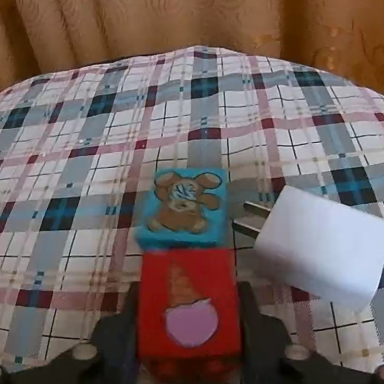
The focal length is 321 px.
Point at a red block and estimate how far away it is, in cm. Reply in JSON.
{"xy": [189, 312], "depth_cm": 9.4}
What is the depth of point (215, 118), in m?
0.204
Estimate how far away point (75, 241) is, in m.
0.160
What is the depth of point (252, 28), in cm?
27.2
